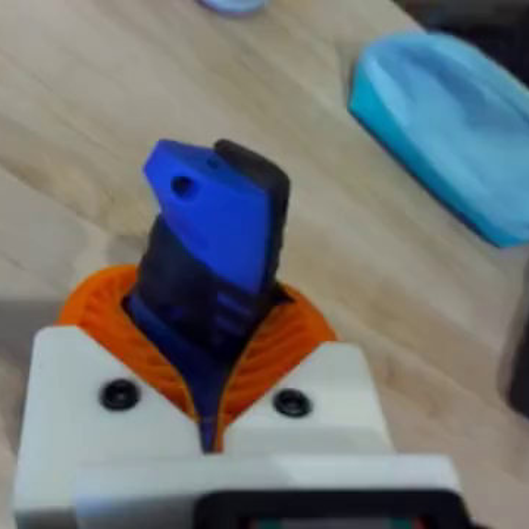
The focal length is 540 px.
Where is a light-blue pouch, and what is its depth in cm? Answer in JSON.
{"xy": [473, 132], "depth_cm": 40.5}
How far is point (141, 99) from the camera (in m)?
0.360
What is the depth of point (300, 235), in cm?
40.0
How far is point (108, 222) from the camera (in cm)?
34.1
